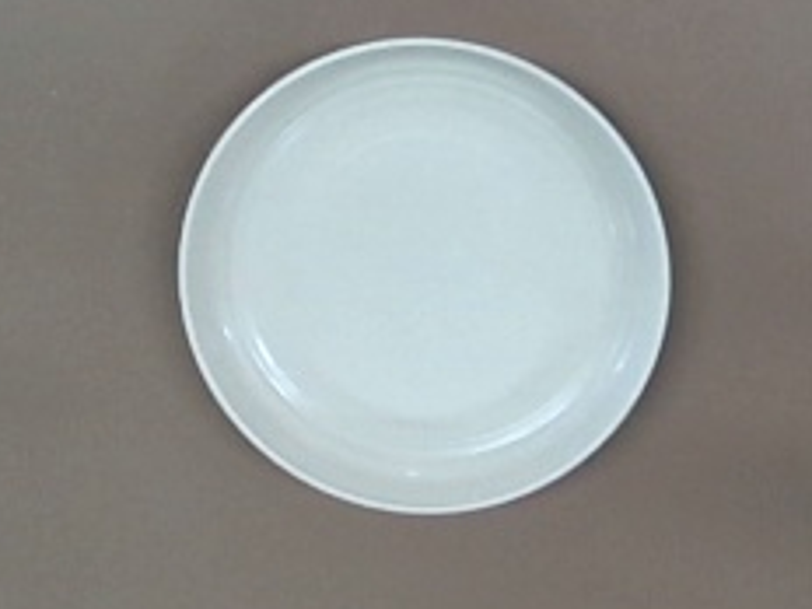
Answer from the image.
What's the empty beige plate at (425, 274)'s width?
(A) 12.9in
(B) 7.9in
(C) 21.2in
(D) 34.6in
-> (B)
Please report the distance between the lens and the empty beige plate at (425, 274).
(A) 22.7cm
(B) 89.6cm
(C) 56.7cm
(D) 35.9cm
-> (C)
